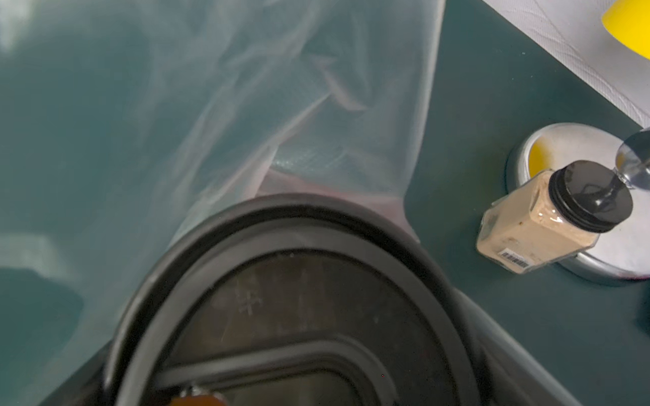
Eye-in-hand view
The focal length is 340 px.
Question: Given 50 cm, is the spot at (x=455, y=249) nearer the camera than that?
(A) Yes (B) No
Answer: A

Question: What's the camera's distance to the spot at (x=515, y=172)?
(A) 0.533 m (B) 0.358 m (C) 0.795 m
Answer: B

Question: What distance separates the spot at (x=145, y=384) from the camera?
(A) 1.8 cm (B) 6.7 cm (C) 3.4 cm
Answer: B

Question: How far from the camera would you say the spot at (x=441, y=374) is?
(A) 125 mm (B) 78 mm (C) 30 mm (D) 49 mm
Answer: B

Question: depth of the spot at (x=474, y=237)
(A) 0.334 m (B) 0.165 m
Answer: A

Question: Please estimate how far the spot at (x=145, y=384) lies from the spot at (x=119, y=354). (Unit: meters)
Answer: 0.009 m.

